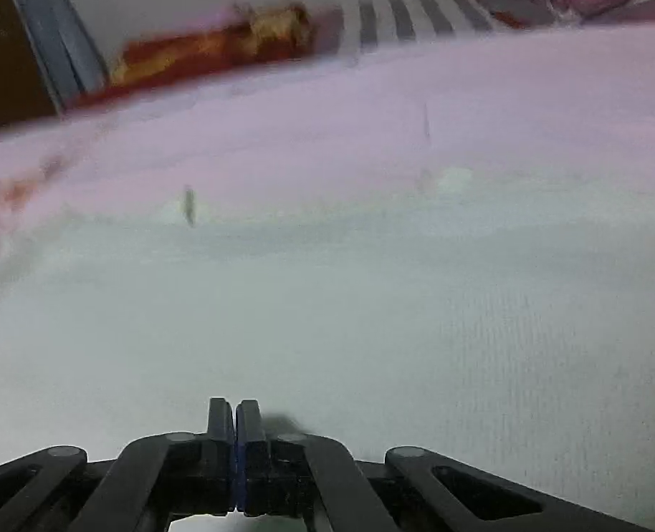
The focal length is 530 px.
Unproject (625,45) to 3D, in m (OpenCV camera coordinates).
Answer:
(0.251, -0.177, 0.359)

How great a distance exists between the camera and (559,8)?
3.499 ft

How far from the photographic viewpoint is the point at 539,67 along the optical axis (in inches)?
13.93

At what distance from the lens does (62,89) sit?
5.599 ft

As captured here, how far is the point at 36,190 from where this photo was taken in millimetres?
382

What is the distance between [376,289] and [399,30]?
1298 millimetres

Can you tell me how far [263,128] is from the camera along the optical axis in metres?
0.366

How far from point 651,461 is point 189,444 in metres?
0.139

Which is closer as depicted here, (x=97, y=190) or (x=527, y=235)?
(x=527, y=235)

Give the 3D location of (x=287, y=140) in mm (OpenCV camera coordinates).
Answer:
(-25, -82, 342)

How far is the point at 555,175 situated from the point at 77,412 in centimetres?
25.4

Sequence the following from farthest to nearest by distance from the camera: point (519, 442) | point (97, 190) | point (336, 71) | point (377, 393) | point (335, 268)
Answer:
point (336, 71) > point (97, 190) > point (335, 268) > point (377, 393) > point (519, 442)

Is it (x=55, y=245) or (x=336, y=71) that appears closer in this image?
(x=55, y=245)

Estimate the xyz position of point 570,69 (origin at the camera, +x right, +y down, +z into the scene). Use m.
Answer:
(0.183, -0.143, 0.344)

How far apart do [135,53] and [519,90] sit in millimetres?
1373

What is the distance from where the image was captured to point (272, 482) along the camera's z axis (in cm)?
8.9

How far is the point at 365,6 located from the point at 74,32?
1042mm

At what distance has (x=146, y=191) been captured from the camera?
1.099 ft

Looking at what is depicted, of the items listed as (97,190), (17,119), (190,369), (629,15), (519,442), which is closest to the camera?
(519,442)

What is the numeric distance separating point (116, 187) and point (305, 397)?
0.239 meters

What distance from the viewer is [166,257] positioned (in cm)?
27.2

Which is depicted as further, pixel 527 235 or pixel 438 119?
pixel 438 119

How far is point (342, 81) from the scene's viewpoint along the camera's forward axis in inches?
15.75
